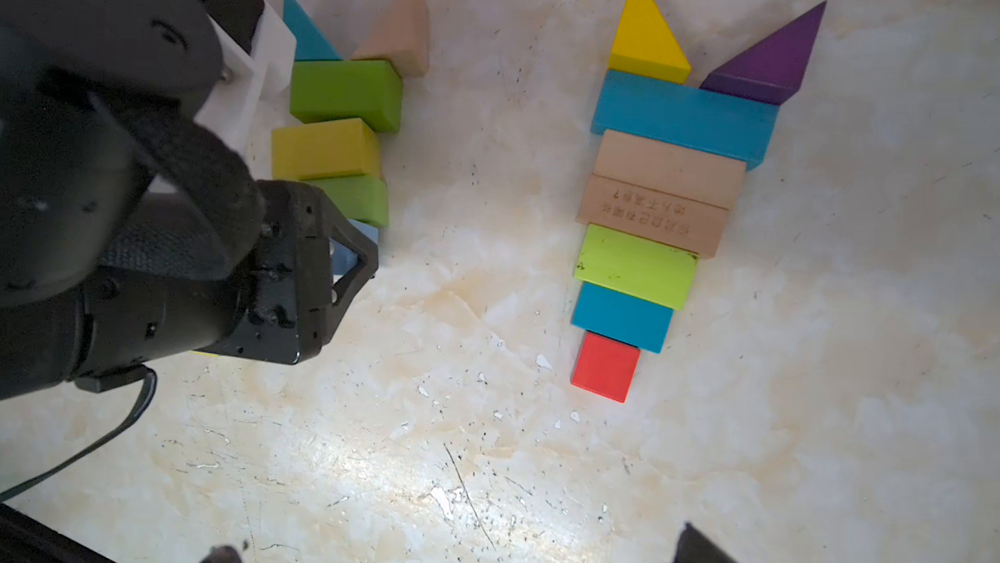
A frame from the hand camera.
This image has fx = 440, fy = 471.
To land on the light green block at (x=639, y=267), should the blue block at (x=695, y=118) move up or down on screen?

Down.

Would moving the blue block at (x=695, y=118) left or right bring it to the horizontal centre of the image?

Left.

